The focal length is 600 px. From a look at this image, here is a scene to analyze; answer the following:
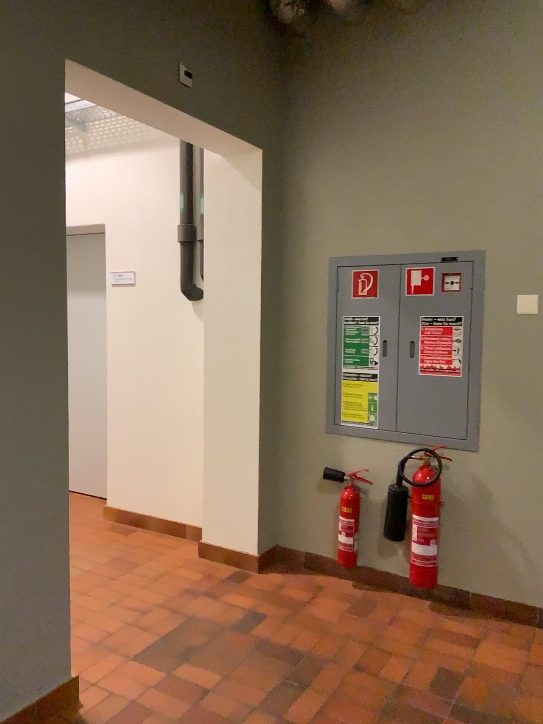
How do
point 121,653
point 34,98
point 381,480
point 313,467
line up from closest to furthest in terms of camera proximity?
point 34,98
point 121,653
point 381,480
point 313,467

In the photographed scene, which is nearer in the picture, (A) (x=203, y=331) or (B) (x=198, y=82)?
(B) (x=198, y=82)

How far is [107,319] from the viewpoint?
13.7 ft

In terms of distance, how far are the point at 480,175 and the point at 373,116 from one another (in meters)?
0.65

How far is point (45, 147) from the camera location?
6.59 ft

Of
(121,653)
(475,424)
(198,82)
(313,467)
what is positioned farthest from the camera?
(313,467)

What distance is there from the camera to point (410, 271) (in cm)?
302

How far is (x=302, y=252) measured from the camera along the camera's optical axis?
3326mm

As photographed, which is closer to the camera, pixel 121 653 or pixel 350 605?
pixel 121 653

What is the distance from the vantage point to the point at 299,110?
130 inches

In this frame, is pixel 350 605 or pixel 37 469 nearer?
pixel 37 469

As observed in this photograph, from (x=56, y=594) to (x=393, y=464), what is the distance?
5.66ft

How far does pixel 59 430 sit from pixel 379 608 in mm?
1794

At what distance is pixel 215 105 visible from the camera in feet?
9.23

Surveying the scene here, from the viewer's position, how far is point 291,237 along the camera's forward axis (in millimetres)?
3361

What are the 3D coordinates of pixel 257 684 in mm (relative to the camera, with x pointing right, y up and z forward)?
(-50, -1268, 2307)

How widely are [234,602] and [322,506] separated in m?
0.71

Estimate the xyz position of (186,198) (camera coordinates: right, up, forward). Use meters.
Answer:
(-0.48, 0.89, 3.43)

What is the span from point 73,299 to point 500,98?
121 inches

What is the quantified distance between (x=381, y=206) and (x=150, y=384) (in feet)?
6.16

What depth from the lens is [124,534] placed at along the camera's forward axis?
3818mm

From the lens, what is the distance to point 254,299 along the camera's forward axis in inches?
129

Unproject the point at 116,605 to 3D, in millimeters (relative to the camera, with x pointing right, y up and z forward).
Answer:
(-748, -1216, 2910)
